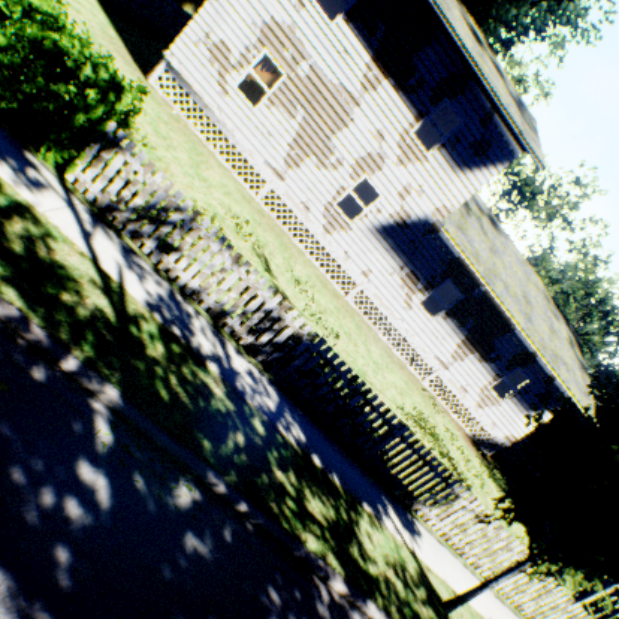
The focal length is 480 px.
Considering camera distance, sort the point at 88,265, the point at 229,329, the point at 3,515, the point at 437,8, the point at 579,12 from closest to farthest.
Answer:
1. the point at 3,515
2. the point at 88,265
3. the point at 229,329
4. the point at 437,8
5. the point at 579,12

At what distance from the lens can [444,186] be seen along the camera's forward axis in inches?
696

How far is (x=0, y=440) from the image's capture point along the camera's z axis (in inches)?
164

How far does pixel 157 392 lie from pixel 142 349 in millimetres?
728

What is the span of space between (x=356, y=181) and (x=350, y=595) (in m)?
14.4

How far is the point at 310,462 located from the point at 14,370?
4659 mm

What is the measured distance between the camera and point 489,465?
20193 millimetres

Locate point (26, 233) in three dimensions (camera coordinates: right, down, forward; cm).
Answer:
(-355, -89, 634)

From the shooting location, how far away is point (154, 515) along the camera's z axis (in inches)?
190

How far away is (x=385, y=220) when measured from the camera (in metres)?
18.2

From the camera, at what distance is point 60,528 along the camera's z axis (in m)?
3.97

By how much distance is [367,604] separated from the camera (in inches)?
247

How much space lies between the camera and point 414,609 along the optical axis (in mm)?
7144

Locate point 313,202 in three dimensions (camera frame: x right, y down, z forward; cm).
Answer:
(18, -376, 1816)

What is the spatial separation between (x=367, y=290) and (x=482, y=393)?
6847mm

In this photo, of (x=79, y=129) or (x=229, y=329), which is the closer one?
(x=79, y=129)

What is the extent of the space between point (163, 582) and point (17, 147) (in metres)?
6.66

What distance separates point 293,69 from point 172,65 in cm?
395

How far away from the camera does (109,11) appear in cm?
2031

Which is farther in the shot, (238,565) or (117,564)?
(238,565)

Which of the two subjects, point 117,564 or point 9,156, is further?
point 9,156

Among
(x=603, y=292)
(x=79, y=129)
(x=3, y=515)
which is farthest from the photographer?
(x=603, y=292)

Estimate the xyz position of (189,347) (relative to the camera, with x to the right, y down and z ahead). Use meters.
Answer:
(-1.85, 0.63, 7.46)
